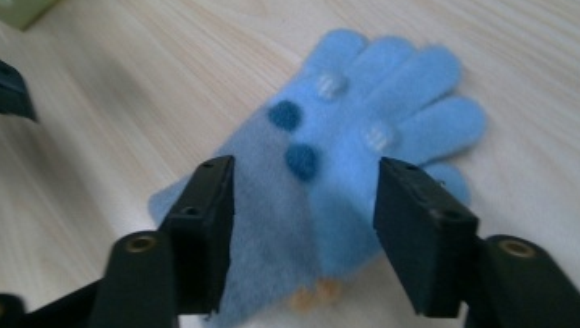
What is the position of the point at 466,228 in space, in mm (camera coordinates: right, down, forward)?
(34, 12, 70)

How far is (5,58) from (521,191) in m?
0.296

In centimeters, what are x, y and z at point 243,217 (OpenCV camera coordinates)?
(-1.8, 2.1, 13.6)

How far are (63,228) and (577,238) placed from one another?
0.218 m

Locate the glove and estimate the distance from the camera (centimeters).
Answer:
(365, 125), 14.4 centimeters

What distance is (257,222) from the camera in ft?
0.443

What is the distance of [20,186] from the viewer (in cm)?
18.6

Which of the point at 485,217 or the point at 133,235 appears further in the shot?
the point at 485,217

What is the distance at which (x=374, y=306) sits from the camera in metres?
0.134

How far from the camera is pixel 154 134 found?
6.92 inches

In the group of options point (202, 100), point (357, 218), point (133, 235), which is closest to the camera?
point (133, 235)

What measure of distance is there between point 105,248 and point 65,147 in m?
0.065

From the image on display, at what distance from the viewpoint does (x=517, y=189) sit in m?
0.135

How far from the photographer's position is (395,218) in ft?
0.292

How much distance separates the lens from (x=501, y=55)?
150 millimetres

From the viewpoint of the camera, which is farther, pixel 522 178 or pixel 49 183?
pixel 49 183

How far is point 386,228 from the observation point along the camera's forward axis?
94mm
